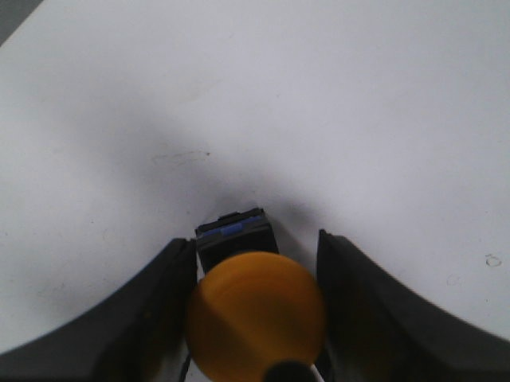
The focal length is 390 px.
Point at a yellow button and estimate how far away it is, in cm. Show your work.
Position in the image: (255, 319)
Opposite edges: (187, 316), (325, 316)
Size in pixels = 325 - 187 = 138 px
Physical size ≈ 3.7 cm
Depth = focal length * physical size / size in pixels = 390 * 3.7 / 138 = 10.5 cm
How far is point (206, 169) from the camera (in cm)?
17.3
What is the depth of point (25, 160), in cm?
16.2
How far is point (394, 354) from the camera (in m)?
0.07
